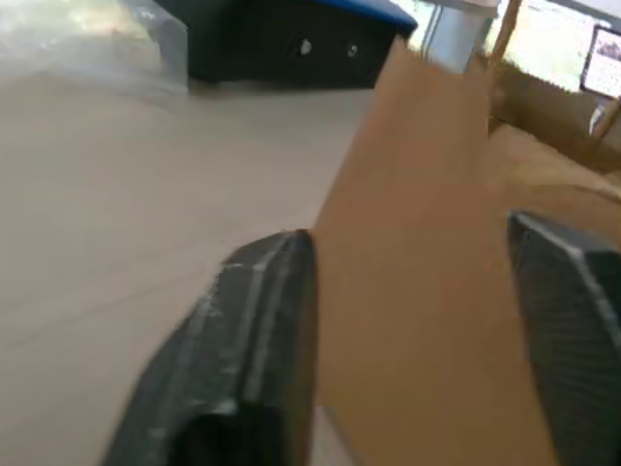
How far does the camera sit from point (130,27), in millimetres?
423 mm

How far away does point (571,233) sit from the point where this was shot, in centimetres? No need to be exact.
8 cm

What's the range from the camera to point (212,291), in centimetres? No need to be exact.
7 cm

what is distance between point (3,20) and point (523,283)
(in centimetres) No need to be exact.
43 cm

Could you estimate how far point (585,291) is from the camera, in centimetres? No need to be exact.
7 cm

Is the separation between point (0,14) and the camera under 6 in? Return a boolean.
False

